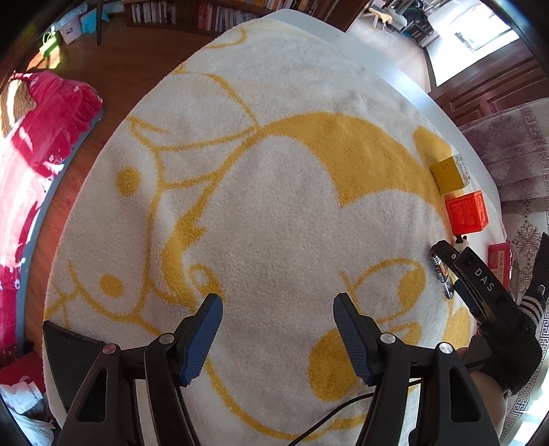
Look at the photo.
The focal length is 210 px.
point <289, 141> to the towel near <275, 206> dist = 6.1 centimeters.
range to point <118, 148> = 12.1 centimeters.
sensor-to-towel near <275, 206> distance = 15.4 centimeters.
